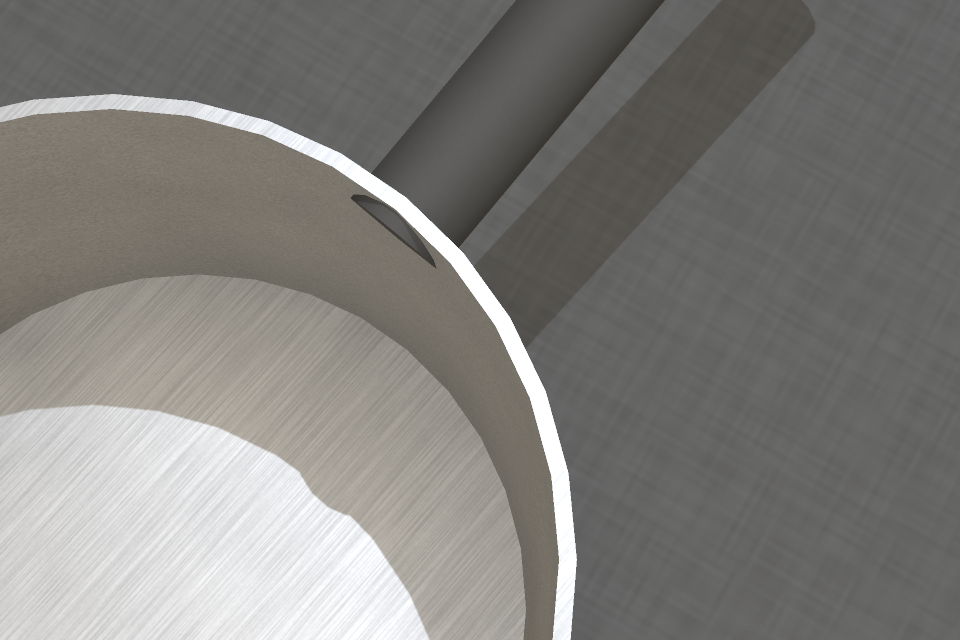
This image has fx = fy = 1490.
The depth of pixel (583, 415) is 0.36 meters.
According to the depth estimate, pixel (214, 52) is 0.38 meters from the camera.
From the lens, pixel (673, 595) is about 0.34 meters away.
